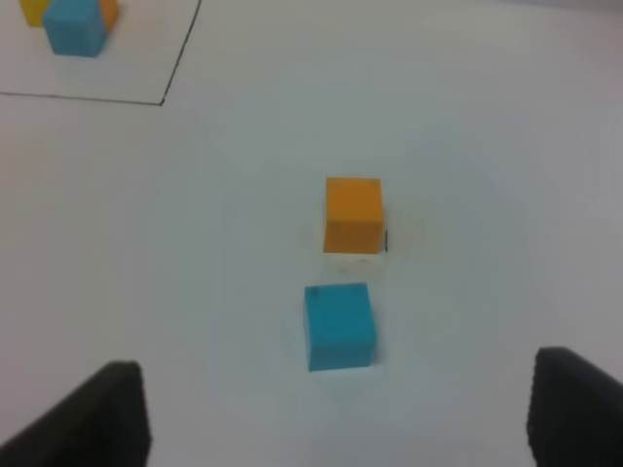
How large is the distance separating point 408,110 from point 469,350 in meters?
0.247

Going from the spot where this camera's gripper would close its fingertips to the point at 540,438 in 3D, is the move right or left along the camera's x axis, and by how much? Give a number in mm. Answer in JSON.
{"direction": "right", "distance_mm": 41}

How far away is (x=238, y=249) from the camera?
43.7cm

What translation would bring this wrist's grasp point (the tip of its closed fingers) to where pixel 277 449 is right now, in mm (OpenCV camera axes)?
(-23, 93, 225)

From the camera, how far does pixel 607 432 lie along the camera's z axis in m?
0.095

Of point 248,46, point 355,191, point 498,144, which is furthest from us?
point 248,46

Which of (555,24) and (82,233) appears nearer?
(82,233)

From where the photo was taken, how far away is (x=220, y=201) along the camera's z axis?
0.468m

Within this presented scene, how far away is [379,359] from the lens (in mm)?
383

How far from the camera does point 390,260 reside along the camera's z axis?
0.435m

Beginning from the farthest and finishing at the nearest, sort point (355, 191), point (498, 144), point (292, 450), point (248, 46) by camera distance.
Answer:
point (248, 46), point (498, 144), point (355, 191), point (292, 450)

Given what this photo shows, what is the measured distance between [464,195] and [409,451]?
218 mm

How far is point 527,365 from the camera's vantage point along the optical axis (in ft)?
1.255

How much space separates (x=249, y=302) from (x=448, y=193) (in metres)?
0.188

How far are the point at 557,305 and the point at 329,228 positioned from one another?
6.59 inches

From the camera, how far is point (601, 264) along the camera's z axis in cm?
43.5

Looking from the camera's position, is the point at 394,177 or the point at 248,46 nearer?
the point at 394,177

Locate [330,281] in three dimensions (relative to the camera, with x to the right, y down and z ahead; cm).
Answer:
(1.5, 3.2, 42.1)

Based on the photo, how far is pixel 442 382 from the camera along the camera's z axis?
14.72 inches

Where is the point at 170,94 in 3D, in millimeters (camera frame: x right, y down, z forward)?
(-130, -133, 552)

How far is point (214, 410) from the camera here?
359 millimetres

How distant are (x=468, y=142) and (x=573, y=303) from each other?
0.564 ft

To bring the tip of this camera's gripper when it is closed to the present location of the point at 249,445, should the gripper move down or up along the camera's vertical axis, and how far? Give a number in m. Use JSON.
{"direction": "down", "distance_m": 0.091}

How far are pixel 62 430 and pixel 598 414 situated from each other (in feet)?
0.276

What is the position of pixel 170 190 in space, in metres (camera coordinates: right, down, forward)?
(-0.112, -0.038, 0.474)

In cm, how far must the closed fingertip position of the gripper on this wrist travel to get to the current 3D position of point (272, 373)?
26.4

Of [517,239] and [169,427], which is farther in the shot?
[517,239]
